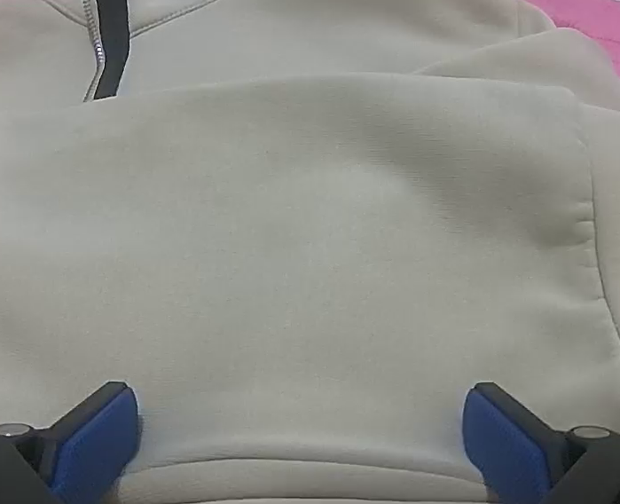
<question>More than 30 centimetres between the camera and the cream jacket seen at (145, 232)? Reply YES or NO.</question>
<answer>NO</answer>
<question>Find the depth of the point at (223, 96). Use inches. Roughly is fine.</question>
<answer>9 inches</answer>
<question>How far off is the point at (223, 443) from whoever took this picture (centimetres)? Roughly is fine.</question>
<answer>13 centimetres</answer>
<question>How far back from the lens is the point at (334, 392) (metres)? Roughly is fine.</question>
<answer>0.15 metres</answer>
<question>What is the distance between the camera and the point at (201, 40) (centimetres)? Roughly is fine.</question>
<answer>28 centimetres</answer>
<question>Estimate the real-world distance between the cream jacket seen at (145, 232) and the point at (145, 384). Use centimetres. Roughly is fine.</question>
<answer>5 centimetres</answer>
